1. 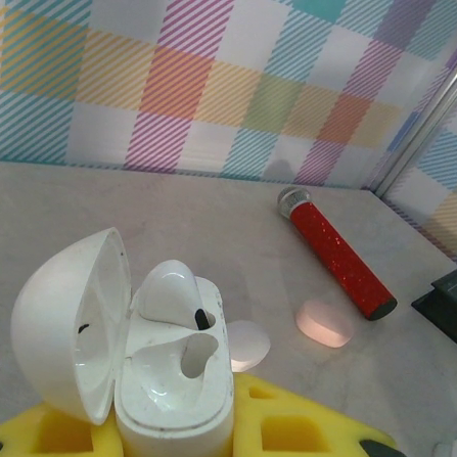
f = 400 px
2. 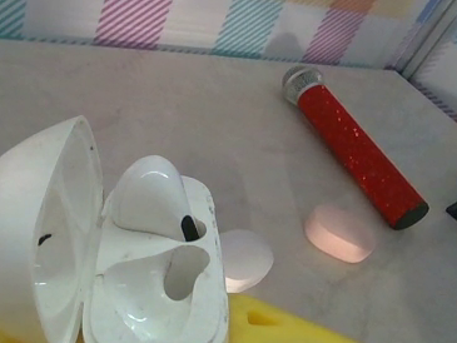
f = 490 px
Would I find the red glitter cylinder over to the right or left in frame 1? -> Right.
